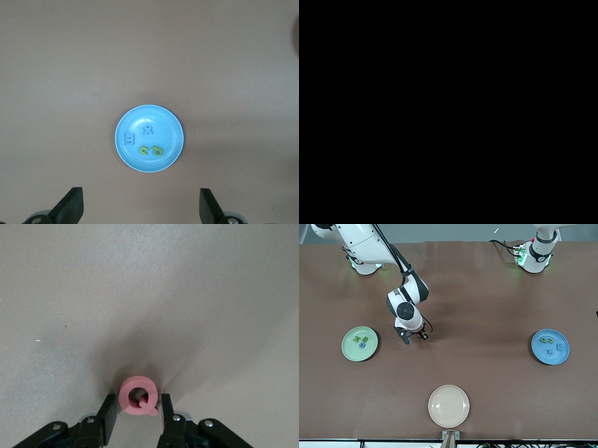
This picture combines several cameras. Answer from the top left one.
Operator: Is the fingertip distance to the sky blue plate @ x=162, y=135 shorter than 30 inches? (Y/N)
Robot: Y
